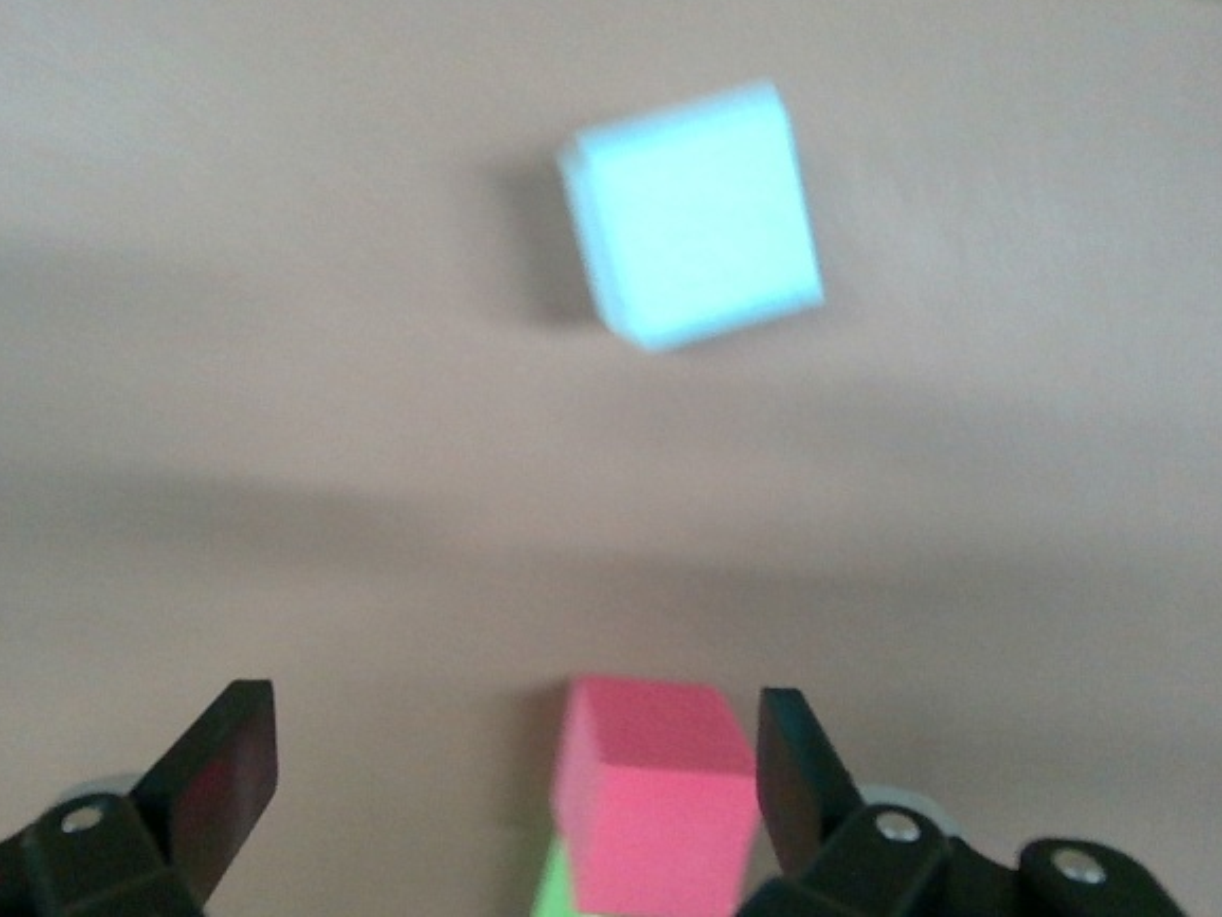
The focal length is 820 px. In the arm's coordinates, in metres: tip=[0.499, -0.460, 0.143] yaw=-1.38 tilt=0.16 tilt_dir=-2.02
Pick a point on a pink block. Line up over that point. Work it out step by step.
Pink block: pixel (655, 778)
Where the gripper would land: (491, 509)
Offset right in the picture ≈ 0.050 m
Offset up in the picture ≈ -0.079 m
Picture right, in the arm's axes = (cos(yaw), sin(yaw)) = (cos(-1.38), sin(-1.38)) = (0.190, -0.982)
Picture up, in the arm's axes = (-sin(yaw), cos(yaw)) = (0.982, 0.190)
Move = offset right × picture right + offset up × picture up = 0.050 × (0.190, -0.982) + (-0.079) × (0.982, 0.190) = (-0.068, -0.064) m
Goal = tip + move = (0.499, -0.460) + (-0.068, -0.064) = (0.431, -0.524) m
Distance to move = √((-0.068)² + (-0.064)²) = 0.093 m
Lined up to begin with (within 0.02 m)? 0.093 ≥ 0.02, so no
